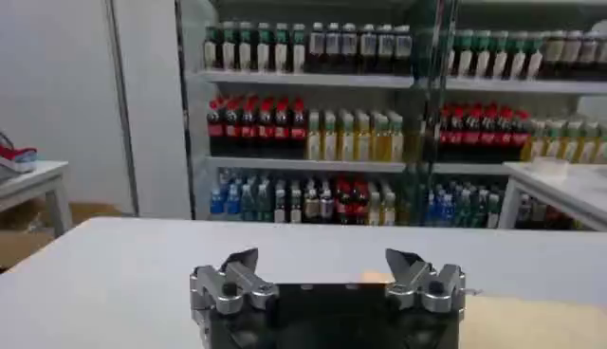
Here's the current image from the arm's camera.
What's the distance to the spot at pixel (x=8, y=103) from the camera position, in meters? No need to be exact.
Around 1.91 m.
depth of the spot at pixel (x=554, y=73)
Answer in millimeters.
1337 mm.
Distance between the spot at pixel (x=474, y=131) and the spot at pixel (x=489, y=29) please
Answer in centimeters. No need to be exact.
Somewhere around 55 cm.
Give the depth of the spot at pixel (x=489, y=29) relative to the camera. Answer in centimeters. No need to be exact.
It's roughly 150 cm from the lens.
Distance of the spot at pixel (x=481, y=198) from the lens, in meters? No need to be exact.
Somewhere near 1.41 m.
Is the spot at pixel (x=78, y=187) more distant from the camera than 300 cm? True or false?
False.
